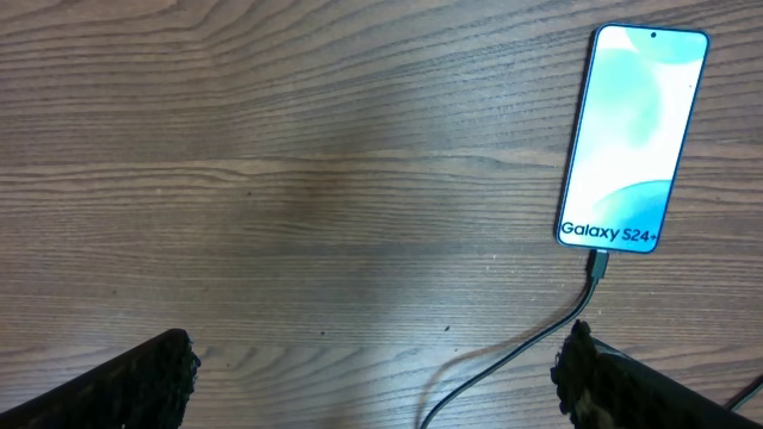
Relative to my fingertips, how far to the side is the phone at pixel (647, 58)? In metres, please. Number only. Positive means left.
-0.182
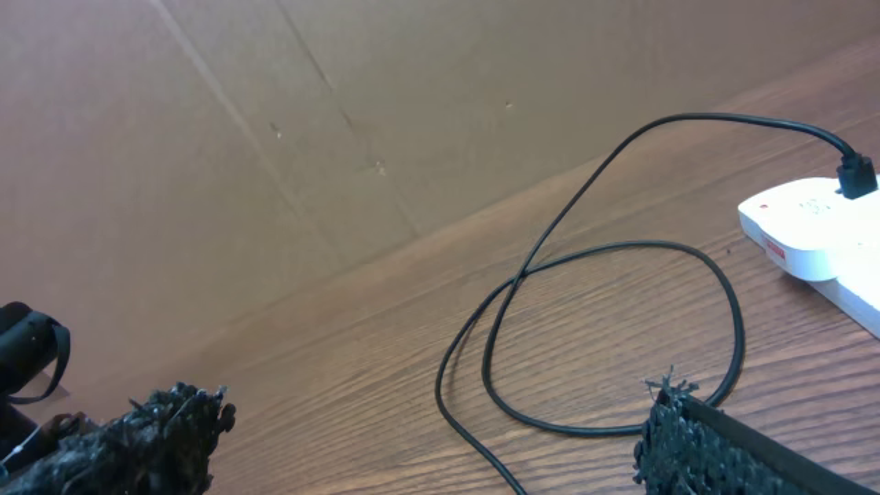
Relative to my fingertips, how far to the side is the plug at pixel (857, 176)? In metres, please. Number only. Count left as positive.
-0.224
